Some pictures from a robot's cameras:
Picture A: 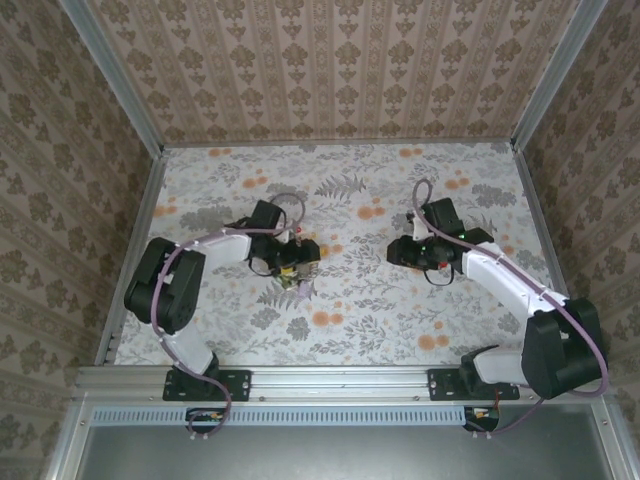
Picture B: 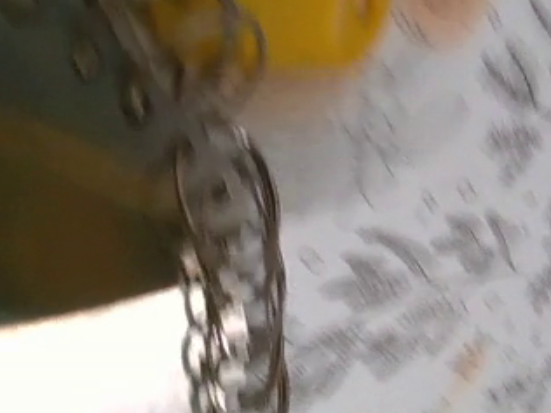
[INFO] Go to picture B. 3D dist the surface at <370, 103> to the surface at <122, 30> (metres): 0.052
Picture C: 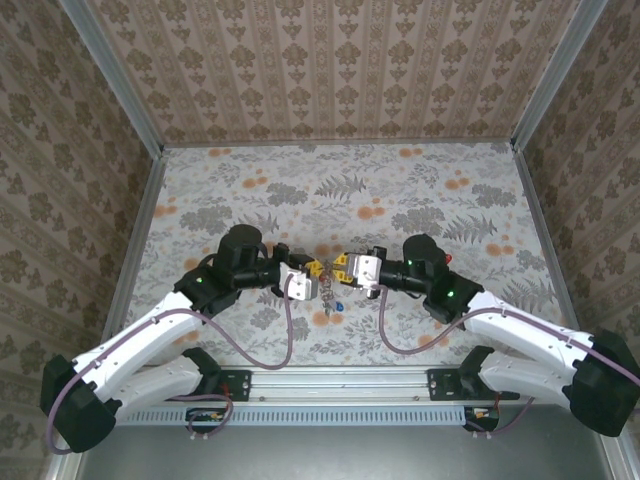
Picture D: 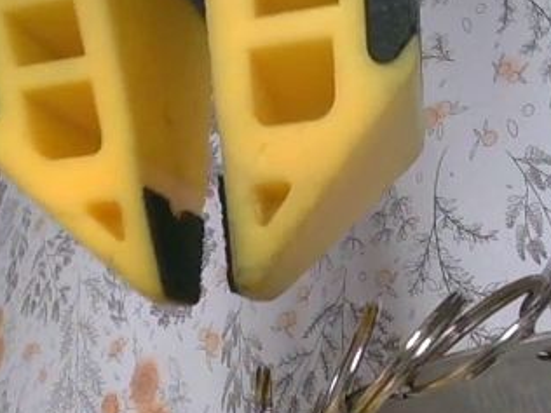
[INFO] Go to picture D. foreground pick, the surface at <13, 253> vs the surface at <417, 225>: surface at <417, 225>
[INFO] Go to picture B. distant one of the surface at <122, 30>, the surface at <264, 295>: surface at <264, 295>
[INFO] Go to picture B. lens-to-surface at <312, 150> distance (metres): 0.120
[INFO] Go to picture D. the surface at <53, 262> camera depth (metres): 0.618
